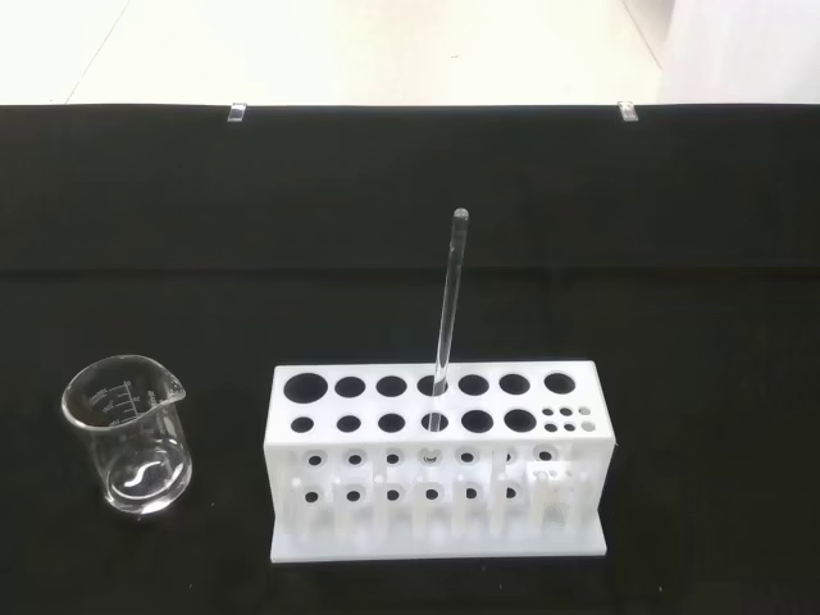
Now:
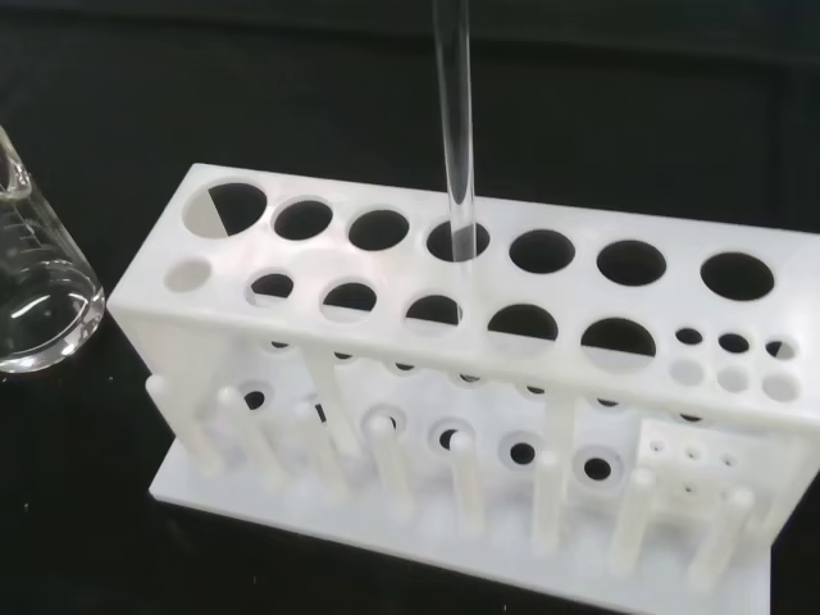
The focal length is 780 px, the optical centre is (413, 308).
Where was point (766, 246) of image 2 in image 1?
[568, 368]
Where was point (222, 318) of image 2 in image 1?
[332, 441]
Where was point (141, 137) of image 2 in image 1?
[166, 353]
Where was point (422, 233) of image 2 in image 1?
[413, 385]
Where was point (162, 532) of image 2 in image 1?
[285, 579]
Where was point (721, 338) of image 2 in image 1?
[560, 410]
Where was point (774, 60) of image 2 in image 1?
[537, 264]
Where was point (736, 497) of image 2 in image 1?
[581, 476]
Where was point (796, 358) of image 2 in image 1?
[590, 413]
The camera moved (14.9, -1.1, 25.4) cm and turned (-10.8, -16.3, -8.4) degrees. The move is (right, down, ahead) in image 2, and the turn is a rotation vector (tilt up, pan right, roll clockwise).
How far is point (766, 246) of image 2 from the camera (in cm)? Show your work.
Same point in image 1: (568, 368)
Lens distortion: small
Without the rotation = (568, 368) rotated by (10.8, 16.3, 8.4) degrees = (819, 261)
Shift in x = 819 − 766 = 53 px
Pixels from centre = 819 − 413 = 406 px
Depth = (focal length × move right − pixels from centre × move ahead) ÷ shift = (780 × 14.9 − 406 × 25.4) ÷ 53 = (11622 − 10312.4) ÷ 53 = 1309.6 ÷ 53 = 24.7 cm
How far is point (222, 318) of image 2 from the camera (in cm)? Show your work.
Same point in image 1: (332, 441)
Lens distortion: small
Without the rotation = (332, 441) rotated by (10.8, 16.3, 8.4) degrees = (547, 296)
Shift in x = 547 − 222 = 325 px
Pixels from centre = 547 − 413 = 134 px
Depth = (focal length × move right − pixels from centre × move ahead) ÷ shift = (780 × 14.9 − 134 × 25.4) ÷ 325 = (11622 − 3403.6) ÷ 325 = 8218.4 ÷ 325 = 25.3 cm
